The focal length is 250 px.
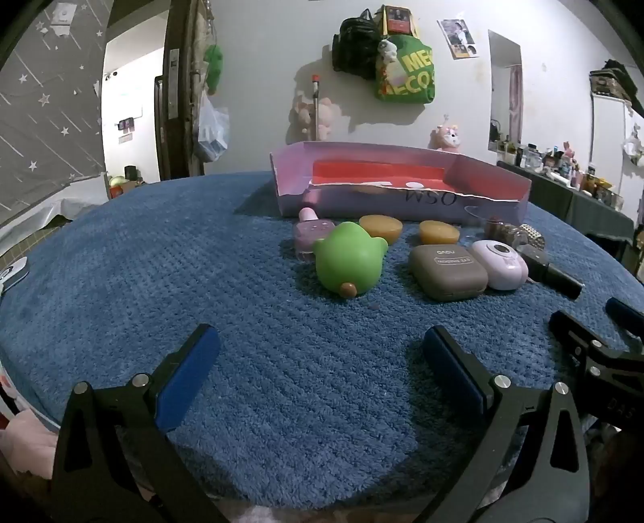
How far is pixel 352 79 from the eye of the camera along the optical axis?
1.076m

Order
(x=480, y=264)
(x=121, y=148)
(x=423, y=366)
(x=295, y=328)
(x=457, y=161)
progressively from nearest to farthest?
(x=423, y=366)
(x=295, y=328)
(x=480, y=264)
(x=457, y=161)
(x=121, y=148)

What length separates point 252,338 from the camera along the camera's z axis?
0.376 ft

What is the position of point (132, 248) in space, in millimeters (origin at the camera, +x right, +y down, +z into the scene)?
(-188, -8, 196)

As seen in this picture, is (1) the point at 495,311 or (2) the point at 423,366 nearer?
(2) the point at 423,366

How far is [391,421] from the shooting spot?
0.077 m

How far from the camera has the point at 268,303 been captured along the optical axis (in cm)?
13.8

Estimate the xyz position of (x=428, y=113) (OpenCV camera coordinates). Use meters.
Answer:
(0.611, -0.807, 1.139)

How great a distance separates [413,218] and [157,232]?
27.8 centimetres

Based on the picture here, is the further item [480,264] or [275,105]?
[275,105]

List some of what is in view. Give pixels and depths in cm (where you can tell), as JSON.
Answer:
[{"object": "red floor", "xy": [382, 174], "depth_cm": 42.8}, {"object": "pink bottle", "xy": [307, 233], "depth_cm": 18.0}, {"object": "black microphone", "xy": [548, 272]}, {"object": "brown case", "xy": [448, 272], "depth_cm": 13.6}, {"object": "green duck toy", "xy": [349, 261], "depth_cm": 13.4}]

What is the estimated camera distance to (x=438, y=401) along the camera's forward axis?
3.21 inches

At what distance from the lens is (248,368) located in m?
0.099

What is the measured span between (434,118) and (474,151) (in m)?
0.333

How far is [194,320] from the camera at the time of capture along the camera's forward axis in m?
0.123

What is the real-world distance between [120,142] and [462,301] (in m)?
5.254

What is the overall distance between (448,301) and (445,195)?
0.135 metres

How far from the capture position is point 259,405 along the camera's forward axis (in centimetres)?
8.3
